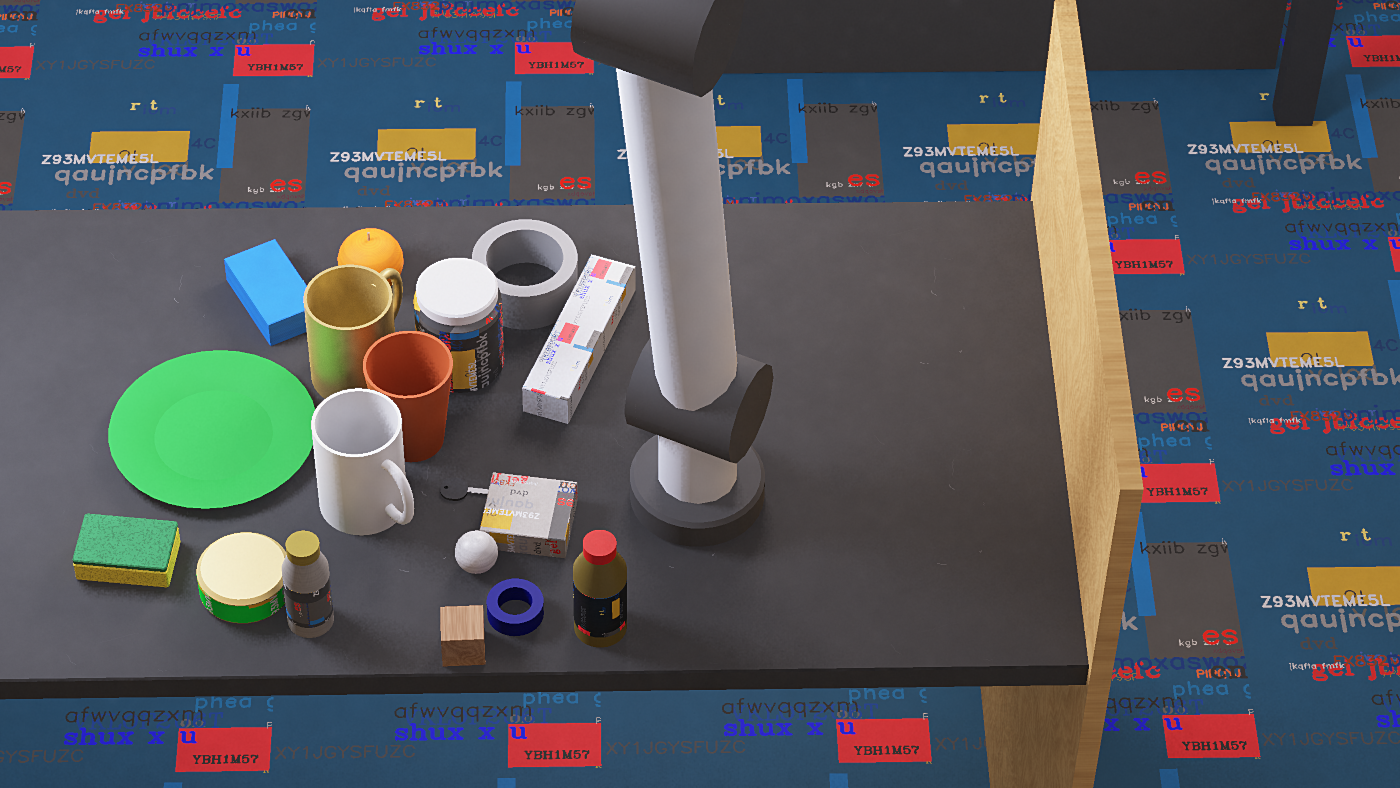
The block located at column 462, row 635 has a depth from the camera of 3.25 metres.
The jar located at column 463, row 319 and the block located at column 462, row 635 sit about 0.33 metres from each other.
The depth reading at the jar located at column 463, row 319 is 3.40 metres.
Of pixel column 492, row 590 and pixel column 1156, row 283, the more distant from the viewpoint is pixel column 1156, row 283.
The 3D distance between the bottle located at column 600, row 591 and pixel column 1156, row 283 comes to 1.60 metres.
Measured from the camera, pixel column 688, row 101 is 2.87 metres away.
